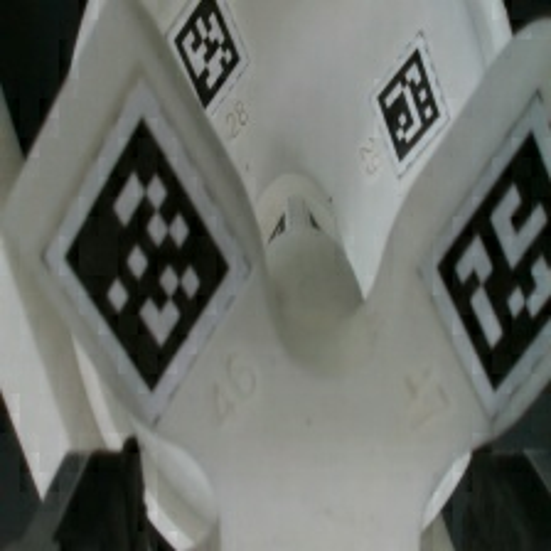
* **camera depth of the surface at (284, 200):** 17 cm
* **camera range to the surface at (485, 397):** 7 cm
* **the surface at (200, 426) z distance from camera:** 7 cm
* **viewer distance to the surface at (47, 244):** 6 cm
